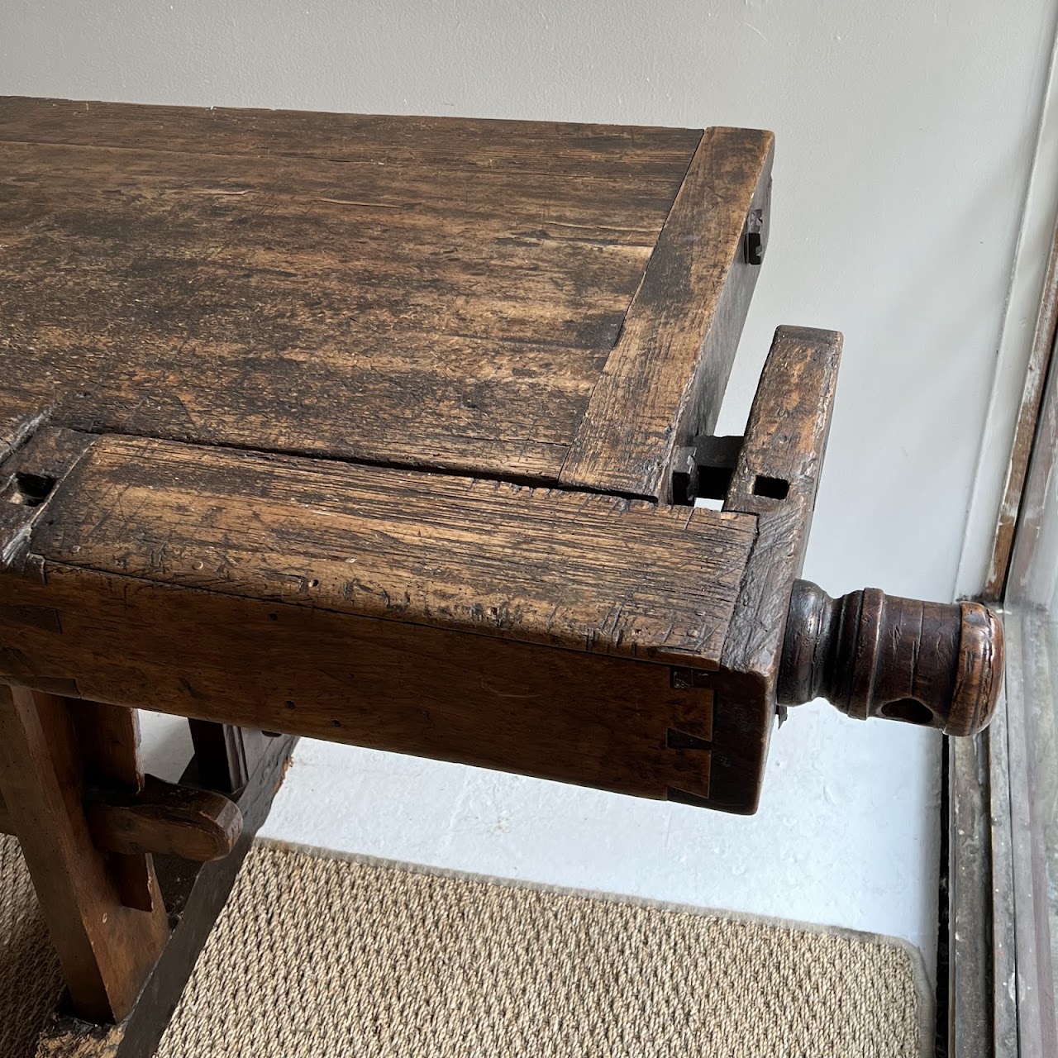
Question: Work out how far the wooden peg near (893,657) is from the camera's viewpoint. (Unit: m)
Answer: Approximately 1.141 m

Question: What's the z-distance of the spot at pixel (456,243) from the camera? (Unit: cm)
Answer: Approximately 151.7 cm

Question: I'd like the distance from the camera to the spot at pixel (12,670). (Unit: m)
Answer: Approximately 1.229 m

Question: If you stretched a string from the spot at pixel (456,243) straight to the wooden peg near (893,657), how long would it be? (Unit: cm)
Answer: Approximately 57.4 cm

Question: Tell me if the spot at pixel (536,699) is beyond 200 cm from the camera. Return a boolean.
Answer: False

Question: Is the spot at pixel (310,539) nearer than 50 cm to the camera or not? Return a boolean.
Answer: False

